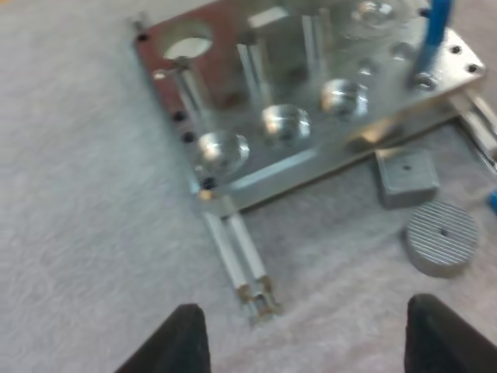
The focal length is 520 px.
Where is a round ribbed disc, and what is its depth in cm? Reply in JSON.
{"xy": [441, 231], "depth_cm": 37.7}
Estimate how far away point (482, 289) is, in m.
0.382
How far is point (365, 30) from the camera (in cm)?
43.6
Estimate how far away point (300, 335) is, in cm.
37.8
